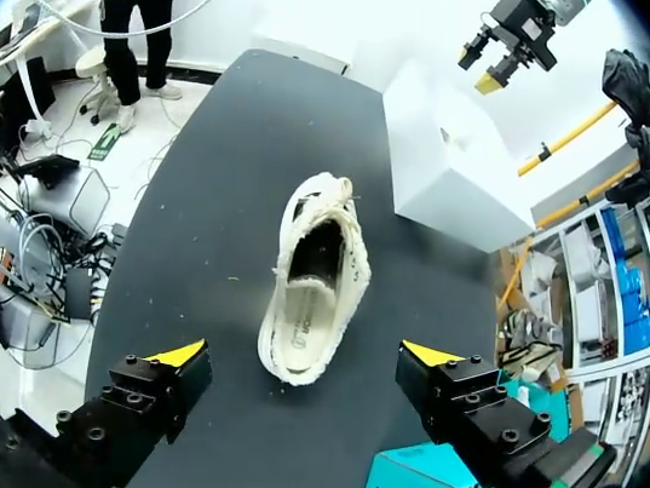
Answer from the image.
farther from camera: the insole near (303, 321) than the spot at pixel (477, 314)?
No.
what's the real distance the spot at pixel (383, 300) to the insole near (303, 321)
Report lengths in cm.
13.3 cm.
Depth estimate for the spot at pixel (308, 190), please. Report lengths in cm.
31.6 cm.
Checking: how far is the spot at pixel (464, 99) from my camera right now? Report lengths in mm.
529 mm.
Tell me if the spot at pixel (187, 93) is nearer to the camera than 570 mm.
No.
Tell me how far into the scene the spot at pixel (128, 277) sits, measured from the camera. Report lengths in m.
0.237 m.
